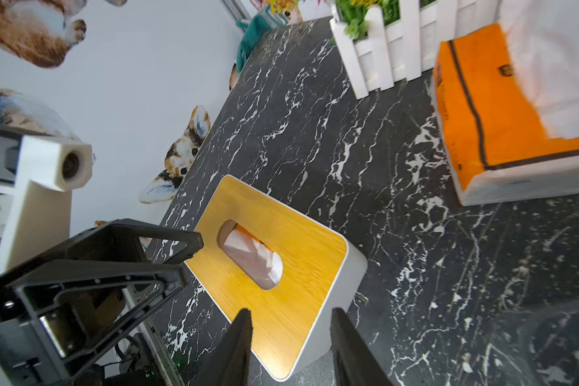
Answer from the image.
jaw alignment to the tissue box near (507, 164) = Right: 17 cm and up: 3 cm
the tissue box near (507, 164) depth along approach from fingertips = 10 cm
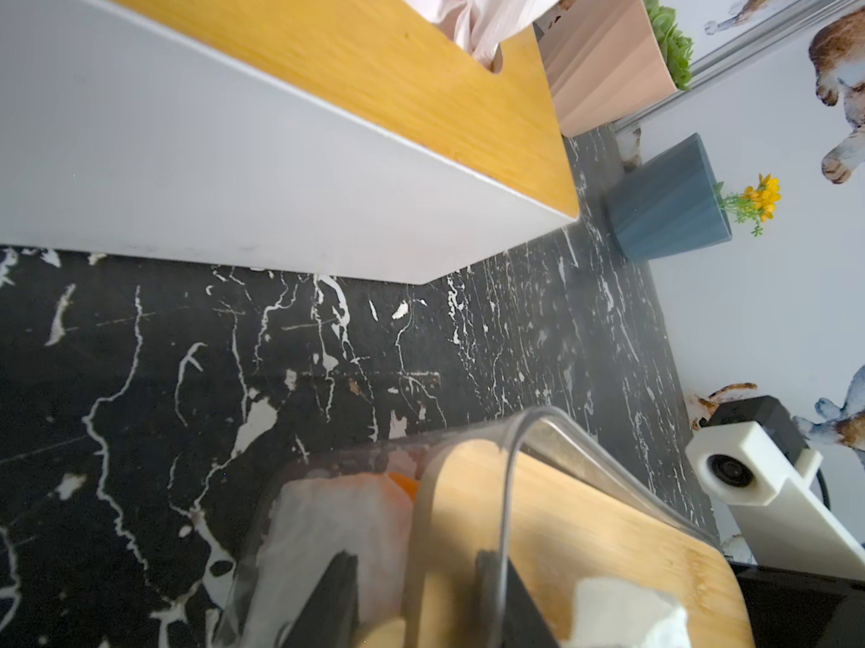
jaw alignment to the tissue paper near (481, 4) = Right: 2 cm and up: 12 cm
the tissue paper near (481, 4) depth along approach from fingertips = 13 cm
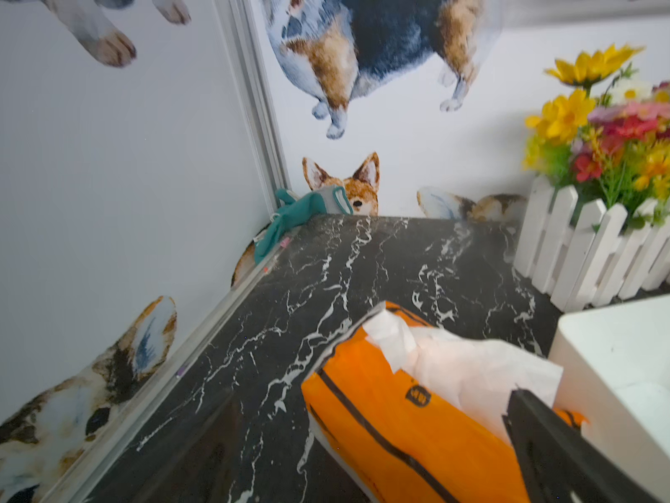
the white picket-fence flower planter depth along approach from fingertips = 17 cm
